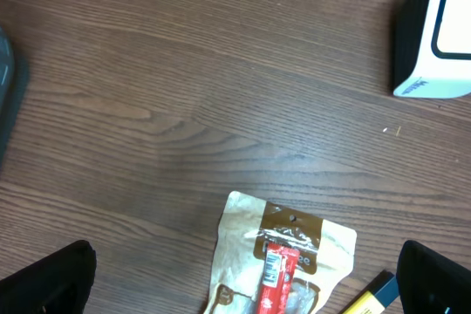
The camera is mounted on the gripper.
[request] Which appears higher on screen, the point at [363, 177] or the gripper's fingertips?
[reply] The point at [363, 177].
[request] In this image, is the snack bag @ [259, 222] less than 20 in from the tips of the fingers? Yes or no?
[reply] Yes.
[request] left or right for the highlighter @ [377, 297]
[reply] Right.
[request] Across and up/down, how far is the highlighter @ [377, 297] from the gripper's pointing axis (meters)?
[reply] Right by 0.151 m, down by 0.206 m.
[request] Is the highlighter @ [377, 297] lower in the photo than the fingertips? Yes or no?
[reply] Yes.
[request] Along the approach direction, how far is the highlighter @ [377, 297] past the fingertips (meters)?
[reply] Roughly 0.142 m.
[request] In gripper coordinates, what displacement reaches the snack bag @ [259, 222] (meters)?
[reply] Right by 0.019 m, down by 0.133 m, forward by 0.183 m.
